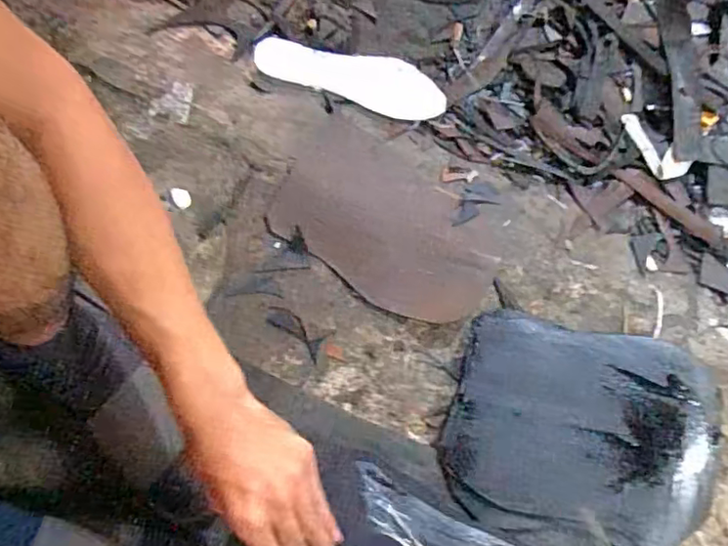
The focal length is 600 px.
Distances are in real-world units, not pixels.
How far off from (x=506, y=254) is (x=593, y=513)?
0.911ft

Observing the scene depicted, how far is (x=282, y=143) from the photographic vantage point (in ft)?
2.235

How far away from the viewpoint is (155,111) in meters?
0.669

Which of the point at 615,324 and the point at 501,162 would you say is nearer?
the point at 615,324

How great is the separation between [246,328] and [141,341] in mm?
202

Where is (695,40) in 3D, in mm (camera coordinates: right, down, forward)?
(434, -305, 747)

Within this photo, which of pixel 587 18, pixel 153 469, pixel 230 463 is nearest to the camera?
pixel 230 463

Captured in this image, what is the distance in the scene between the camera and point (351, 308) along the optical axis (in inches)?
24.92

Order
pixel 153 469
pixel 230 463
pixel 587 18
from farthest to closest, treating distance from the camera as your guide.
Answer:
pixel 587 18
pixel 153 469
pixel 230 463

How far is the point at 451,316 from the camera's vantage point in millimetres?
629

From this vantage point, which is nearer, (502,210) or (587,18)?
(502,210)

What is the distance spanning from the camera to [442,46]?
0.769m

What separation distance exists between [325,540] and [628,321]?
0.392 metres

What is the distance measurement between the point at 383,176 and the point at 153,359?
13.76 inches

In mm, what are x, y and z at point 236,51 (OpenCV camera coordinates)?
(-152, -268, 740)

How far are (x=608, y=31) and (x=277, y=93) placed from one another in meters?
0.434

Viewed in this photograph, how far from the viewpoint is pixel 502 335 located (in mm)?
622

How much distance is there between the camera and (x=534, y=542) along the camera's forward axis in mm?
570

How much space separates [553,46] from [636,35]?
112 mm

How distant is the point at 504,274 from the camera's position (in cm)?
64.6

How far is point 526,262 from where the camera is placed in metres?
0.653

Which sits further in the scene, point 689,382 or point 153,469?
point 689,382

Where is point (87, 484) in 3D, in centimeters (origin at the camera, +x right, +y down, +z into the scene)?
(-23.5, 18.1, 53.7)
